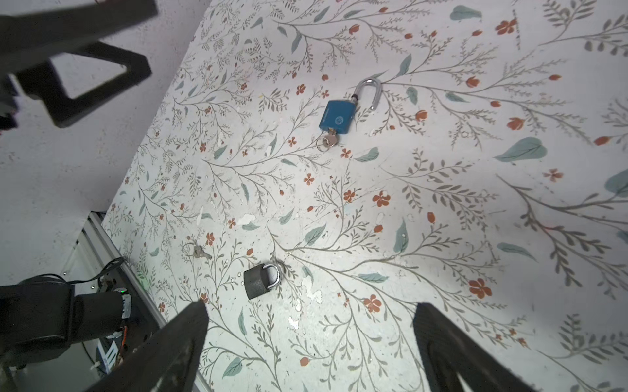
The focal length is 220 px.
Input: For a person standing where the camera is and facing the same way, which hand, right or left, is farther from the loose key seen at x=199, y=251?
[A] left
[B] right
Output: B
Input: If the lock should be pushed toward the loose key seen at x=199, y=251, do the fingers go on its right or left side in the camera image?
[A] left
[B] right
Output: B
